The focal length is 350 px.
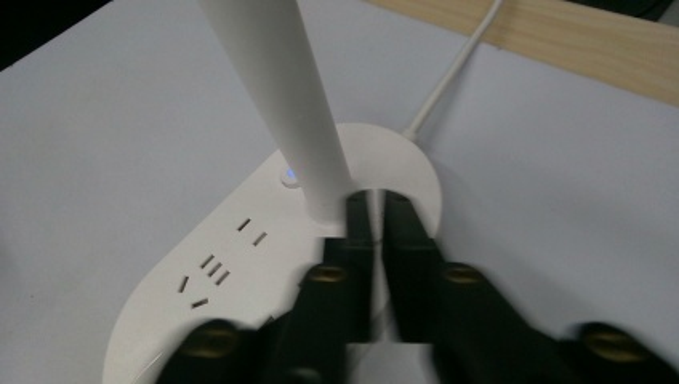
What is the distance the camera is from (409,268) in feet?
0.25

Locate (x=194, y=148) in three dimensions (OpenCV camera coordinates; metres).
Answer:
(-0.104, -0.031, 0.250)

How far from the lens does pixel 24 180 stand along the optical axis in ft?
0.89

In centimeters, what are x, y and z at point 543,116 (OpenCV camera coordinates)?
(12.0, -4.4, 20.3)

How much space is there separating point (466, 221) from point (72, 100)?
350mm

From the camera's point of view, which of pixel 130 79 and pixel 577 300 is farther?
pixel 130 79

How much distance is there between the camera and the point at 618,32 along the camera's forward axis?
22.4 centimetres

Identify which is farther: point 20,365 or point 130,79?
point 130,79

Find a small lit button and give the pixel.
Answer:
[289, 175]

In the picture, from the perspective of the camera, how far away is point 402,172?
0.17 m

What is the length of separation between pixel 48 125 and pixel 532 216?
37.9 centimetres

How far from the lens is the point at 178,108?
27.7cm

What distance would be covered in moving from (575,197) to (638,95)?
8.0cm

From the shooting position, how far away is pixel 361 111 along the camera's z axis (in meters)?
0.23

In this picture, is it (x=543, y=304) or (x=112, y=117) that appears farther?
(x=112, y=117)

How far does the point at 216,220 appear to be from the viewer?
176 mm

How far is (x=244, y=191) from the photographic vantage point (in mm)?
182

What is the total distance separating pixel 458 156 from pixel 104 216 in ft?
0.77
